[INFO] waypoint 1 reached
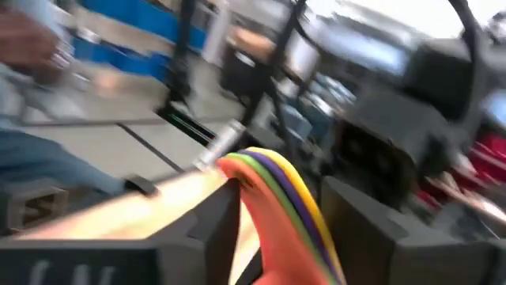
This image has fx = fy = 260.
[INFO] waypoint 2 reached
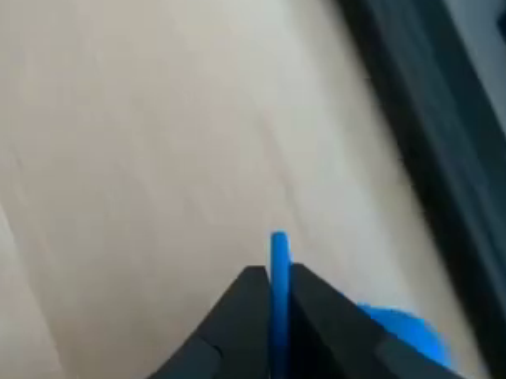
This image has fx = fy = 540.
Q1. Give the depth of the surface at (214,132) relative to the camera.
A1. Approximately 0.6 feet

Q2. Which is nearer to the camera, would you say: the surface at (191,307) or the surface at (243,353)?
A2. The surface at (243,353)

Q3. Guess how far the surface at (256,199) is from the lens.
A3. Approximately 0.6 feet

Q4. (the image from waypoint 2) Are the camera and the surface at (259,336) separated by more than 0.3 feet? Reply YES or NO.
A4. NO

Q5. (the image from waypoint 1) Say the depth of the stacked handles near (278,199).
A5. Approximately 0.3 feet

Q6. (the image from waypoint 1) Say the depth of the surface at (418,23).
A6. Approximately 11.7 feet

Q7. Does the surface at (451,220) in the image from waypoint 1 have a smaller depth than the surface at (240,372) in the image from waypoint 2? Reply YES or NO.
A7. NO

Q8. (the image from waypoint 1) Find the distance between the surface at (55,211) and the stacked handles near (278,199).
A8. Approximately 1.1 feet

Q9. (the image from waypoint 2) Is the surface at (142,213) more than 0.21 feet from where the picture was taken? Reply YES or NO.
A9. YES

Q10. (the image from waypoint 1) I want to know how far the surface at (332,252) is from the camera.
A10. Approximately 0.3 feet

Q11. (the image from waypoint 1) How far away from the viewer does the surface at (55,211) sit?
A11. Approximately 1.0 feet

